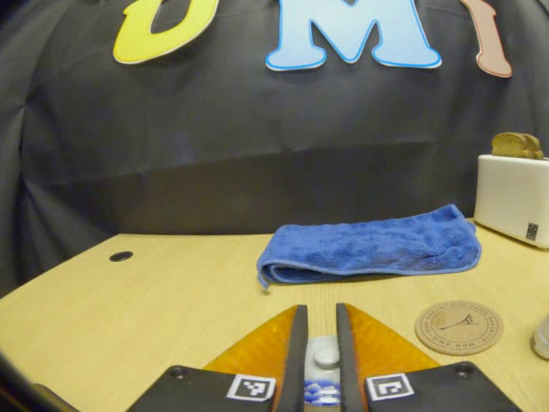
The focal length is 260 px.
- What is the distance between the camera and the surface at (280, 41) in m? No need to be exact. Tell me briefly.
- It's roughly 0.46 meters from the lens.
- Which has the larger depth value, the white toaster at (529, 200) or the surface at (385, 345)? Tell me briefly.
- The white toaster at (529, 200), I'd say.
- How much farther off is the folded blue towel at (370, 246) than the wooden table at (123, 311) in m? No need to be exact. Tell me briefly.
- Close to 0.08 meters.
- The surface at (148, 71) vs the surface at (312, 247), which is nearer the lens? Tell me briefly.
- Looks like the surface at (312, 247).
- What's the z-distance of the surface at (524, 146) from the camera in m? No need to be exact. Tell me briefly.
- Somewhere near 0.29 meters.
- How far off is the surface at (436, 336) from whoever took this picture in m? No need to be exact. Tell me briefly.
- The depth is 0.18 meters.
